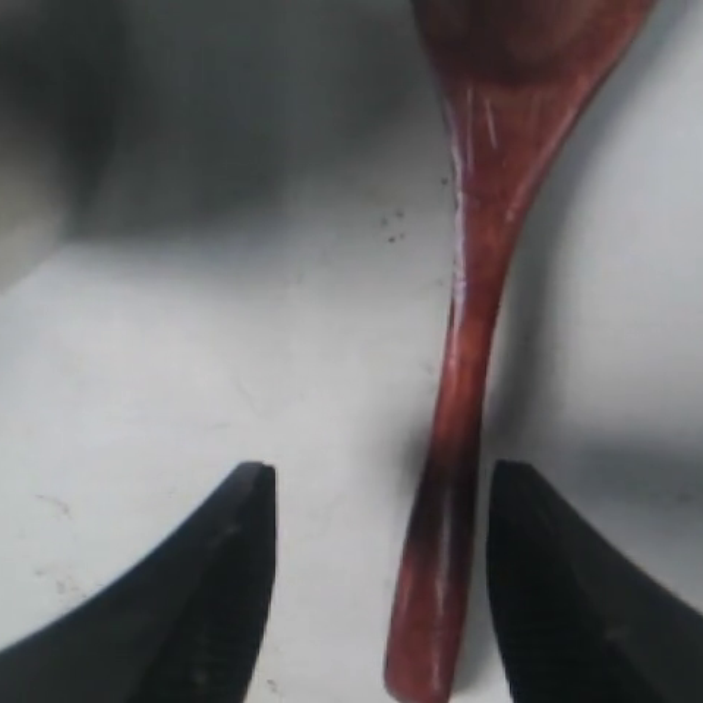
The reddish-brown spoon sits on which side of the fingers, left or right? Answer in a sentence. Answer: Relative to the gripper, the reddish-brown spoon is on the right.
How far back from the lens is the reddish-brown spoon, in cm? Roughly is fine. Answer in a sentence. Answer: In camera coordinates, the reddish-brown spoon has a depth of 11 centimetres.
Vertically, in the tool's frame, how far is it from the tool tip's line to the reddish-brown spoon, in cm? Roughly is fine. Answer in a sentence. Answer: The up/down offset of the reddish-brown spoon from the tool axis, in the gripper's frame, is 7 centimetres up.
